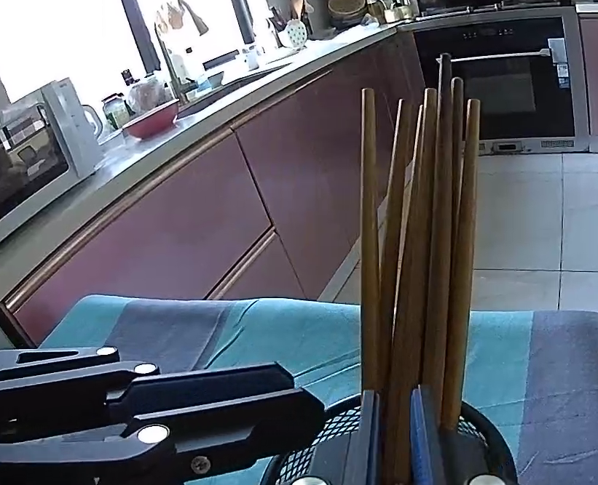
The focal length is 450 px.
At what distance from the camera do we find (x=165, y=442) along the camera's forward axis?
0.306 feet

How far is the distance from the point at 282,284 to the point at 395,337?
1183mm

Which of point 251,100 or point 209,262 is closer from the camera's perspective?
point 209,262

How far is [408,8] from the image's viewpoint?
7.421ft

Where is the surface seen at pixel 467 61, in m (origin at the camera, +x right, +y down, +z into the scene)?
(0.797, -0.936, 2.008)

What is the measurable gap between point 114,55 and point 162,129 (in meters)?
0.702

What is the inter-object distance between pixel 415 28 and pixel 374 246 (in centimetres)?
225.6

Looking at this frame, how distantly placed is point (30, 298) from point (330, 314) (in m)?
0.608

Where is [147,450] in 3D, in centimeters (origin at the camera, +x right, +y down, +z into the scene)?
(-3.6, 4.4, 8.8)

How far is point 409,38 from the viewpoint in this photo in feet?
6.858

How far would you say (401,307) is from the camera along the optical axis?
0.478 feet

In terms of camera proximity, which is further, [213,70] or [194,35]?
[213,70]

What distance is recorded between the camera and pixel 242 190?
1183 mm

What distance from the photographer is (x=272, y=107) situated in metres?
1.302

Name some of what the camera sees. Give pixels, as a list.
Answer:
- black mesh holder (481, 430)

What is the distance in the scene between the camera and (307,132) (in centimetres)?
146.7

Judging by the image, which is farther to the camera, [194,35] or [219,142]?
[194,35]

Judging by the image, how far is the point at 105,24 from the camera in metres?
1.514
